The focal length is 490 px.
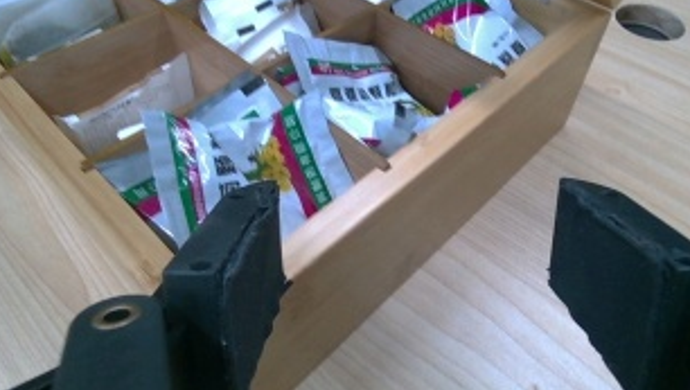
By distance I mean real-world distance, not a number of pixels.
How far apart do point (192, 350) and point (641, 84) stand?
326 mm

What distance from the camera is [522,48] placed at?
9.19 inches

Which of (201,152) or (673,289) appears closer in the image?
(673,289)

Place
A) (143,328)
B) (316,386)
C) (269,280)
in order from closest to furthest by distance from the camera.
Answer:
(143,328)
(269,280)
(316,386)

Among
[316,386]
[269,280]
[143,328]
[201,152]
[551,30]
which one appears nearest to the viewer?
[143,328]

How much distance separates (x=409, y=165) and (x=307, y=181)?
0.133 feet

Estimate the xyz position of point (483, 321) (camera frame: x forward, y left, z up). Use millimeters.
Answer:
(207, -59, -54)

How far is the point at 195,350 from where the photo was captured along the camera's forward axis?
7.0 cm

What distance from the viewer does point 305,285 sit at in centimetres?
14.8

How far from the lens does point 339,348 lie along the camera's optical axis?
7.96 inches

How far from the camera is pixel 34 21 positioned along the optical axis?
0.237m

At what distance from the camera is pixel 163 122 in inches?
6.33

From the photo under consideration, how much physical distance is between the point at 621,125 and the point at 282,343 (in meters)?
0.235

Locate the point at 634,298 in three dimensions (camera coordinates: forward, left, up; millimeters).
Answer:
(72, -44, -16)

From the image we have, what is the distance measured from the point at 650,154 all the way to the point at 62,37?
1.042 feet

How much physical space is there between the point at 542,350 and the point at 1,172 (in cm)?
28.1

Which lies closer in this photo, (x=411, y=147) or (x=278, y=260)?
(x=278, y=260)

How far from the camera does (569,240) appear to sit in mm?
90

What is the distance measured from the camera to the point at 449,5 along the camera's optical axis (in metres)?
0.242

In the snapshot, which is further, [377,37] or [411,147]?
[377,37]

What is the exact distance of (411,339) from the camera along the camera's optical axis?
0.203 metres

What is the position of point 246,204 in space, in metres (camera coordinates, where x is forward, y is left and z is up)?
(0.090, 0.018, -0.002)

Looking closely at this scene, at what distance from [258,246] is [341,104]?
0.121 m
